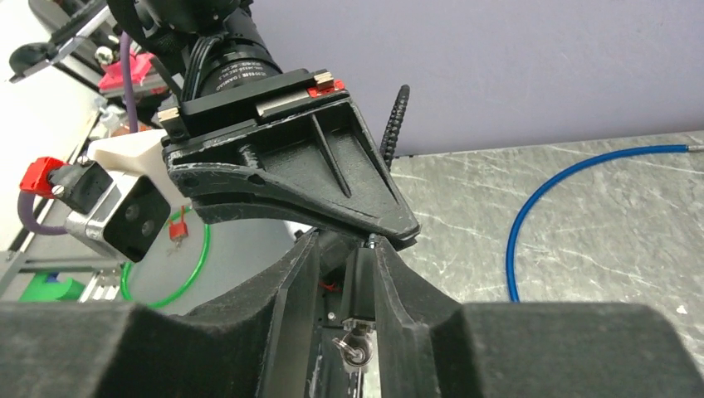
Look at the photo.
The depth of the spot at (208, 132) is 19 centimetres.
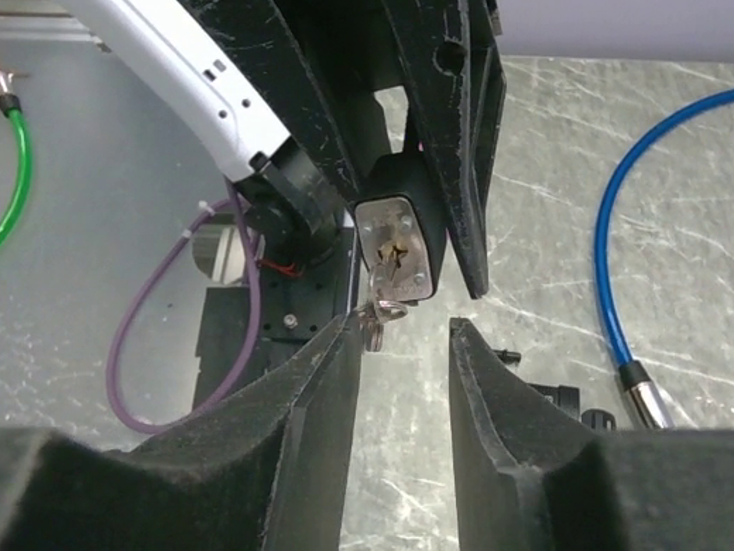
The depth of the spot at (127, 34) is 40 centimetres.
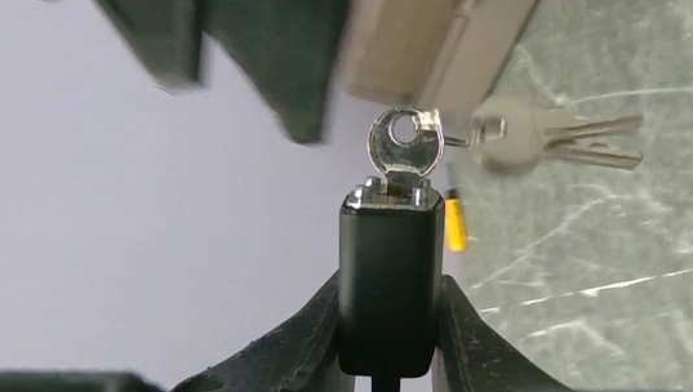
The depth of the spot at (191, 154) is 78 centimetres.
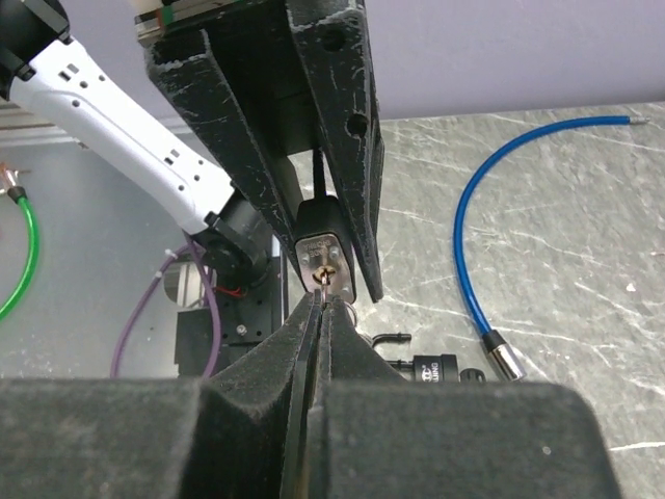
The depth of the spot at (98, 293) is 57 centimetres.
